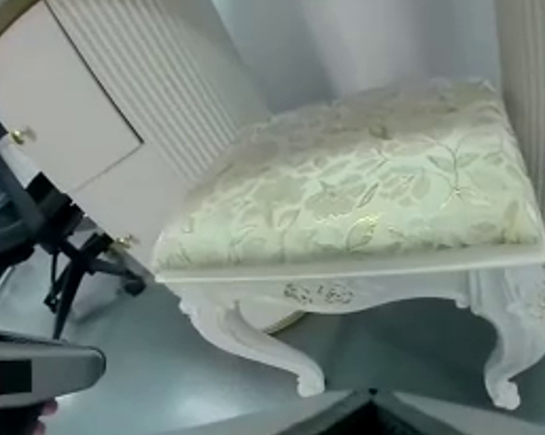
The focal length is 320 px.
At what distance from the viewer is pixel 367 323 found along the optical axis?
584 millimetres

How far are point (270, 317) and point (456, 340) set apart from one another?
376 mm

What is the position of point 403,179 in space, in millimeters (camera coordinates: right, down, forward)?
(86, -27, 201)

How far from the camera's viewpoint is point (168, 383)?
755 mm

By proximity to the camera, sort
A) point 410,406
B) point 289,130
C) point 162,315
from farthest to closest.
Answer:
point 162,315
point 289,130
point 410,406

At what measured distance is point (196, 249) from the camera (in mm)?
295

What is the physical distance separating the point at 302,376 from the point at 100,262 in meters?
1.006

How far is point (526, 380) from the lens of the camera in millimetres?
351

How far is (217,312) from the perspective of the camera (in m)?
0.366

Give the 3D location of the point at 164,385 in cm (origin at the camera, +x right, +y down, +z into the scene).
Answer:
(-28.5, 40.3, 75.6)

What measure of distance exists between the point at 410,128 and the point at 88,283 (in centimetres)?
153.8

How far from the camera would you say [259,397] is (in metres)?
0.594

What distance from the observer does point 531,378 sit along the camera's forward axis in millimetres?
350

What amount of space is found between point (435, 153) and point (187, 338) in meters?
0.801

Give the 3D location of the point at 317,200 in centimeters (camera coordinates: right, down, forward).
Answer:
(3.1, -1.2, 23.0)

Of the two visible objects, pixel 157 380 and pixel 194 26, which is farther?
pixel 157 380

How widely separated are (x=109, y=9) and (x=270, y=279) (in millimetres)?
468

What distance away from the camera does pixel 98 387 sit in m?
0.880

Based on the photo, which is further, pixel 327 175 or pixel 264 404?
pixel 264 404

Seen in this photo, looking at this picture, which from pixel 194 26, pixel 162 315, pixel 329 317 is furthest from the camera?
pixel 162 315

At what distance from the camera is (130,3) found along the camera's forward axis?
1.440 ft

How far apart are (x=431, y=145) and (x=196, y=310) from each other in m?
0.306

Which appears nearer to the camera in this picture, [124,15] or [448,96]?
[448,96]
